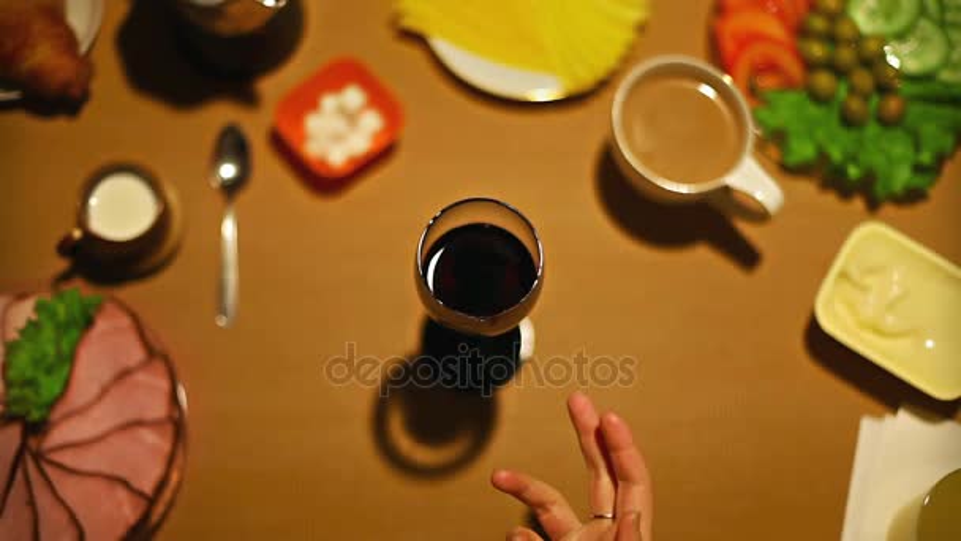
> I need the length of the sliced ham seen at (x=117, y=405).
9.0 centimeters.
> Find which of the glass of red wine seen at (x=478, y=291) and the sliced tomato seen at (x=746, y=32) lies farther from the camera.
The sliced tomato.
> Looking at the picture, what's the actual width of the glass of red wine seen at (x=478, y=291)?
7.5 centimeters.
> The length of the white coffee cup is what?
13.2 centimeters.
